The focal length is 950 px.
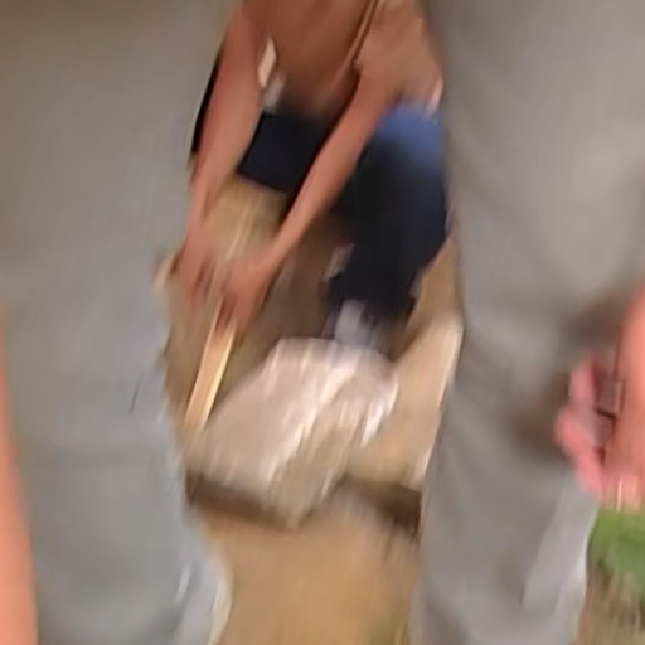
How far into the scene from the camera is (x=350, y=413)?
1.083 m

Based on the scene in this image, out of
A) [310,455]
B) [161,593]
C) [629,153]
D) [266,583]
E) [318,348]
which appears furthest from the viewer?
[318,348]

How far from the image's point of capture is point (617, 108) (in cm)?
52.3

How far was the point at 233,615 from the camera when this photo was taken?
0.850 meters

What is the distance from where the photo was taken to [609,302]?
571mm

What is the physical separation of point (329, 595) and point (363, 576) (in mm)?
63

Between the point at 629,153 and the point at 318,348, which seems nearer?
the point at 629,153

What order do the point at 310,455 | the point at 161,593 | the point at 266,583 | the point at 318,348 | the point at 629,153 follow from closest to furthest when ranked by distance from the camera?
1. the point at 629,153
2. the point at 161,593
3. the point at 266,583
4. the point at 310,455
5. the point at 318,348

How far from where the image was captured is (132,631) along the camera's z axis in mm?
654

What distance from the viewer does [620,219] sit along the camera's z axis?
54.7cm

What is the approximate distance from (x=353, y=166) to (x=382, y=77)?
0.119 m

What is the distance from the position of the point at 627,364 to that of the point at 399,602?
1.972ft

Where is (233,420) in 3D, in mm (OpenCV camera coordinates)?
(-112, 125, 1190)

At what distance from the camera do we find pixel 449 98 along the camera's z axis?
0.563 metres

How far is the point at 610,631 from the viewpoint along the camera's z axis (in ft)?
3.196

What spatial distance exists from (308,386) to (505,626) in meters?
0.446

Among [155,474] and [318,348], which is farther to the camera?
[318,348]

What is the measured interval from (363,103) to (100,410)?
0.896 meters

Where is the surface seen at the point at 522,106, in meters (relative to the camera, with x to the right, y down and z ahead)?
(0.108, -0.115, 0.537)

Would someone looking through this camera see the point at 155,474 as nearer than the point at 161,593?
Yes

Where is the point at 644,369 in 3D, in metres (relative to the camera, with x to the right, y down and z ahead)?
(0.156, 0.024, 0.467)

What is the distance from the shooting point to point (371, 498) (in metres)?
1.164

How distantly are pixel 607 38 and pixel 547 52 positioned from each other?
0.030 m
